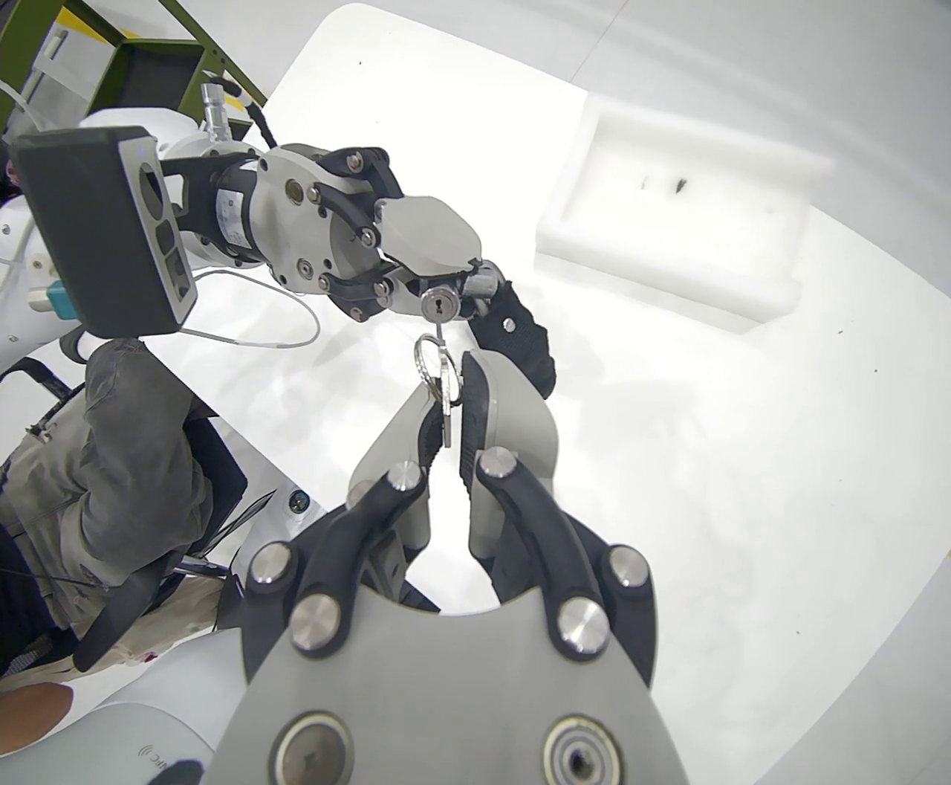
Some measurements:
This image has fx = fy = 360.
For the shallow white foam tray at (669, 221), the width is 16.7 cm.
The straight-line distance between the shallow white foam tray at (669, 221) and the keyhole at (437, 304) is 32.3 cm.
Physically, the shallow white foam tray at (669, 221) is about 25.6 cm in length.
